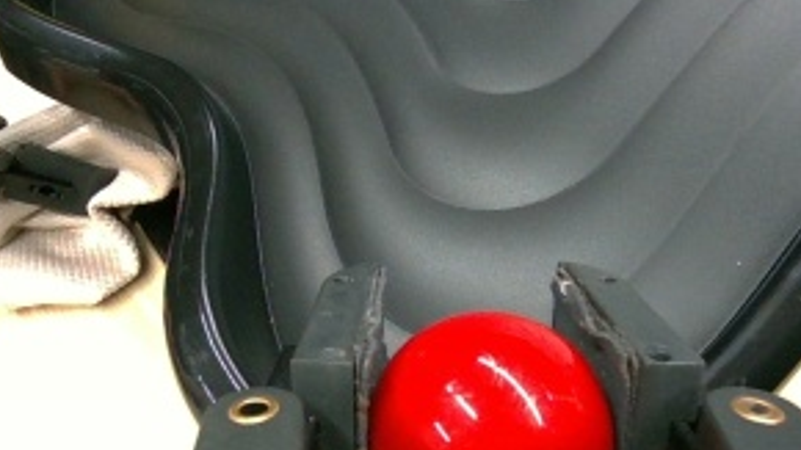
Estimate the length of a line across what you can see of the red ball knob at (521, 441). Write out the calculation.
Actual size ~ 3.1 cm
Edge pixels: (368, 441), (614, 441)
Apparent size = 614 - 368 = 246 px
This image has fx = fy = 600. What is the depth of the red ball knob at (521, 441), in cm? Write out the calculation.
Depth = focal length * actual size / apparent size = 600 * 3.1 / 246 = 7.6 cm
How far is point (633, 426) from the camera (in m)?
0.074
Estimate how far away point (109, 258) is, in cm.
26.2
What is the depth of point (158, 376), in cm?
23.2
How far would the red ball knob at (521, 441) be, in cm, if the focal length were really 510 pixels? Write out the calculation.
Depth = focal length * actual size / apparent size = 510 * 3.1 / 246 = 6.4 cm
